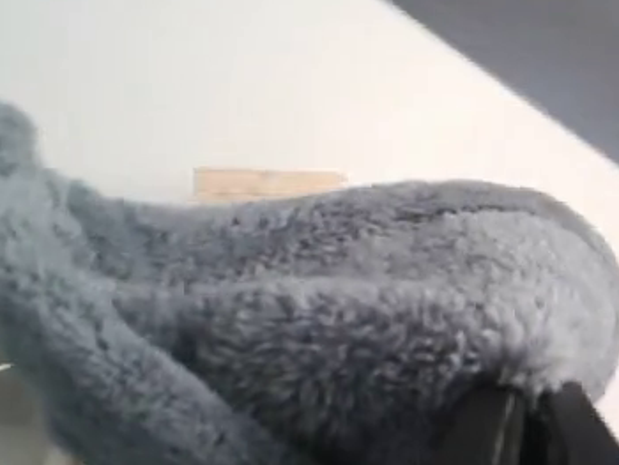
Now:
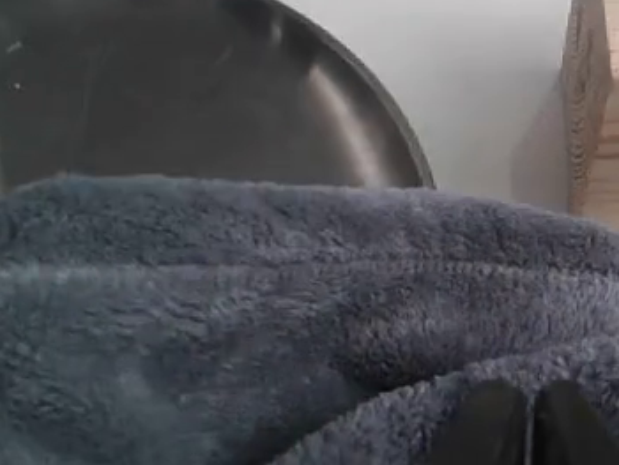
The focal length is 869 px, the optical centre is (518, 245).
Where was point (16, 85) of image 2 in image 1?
out of view
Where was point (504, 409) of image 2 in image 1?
on the gripper
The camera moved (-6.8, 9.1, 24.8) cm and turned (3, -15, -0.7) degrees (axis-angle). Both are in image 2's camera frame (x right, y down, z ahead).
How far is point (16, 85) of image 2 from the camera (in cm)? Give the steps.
Same point in image 1: out of view, so can't triangulate
Depth by eye ≈ 28.7 cm
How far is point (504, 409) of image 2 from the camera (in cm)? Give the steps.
Same point in image 1: it moves with the camera, so can't triangulate
Depth by eye ≈ 10.5 cm
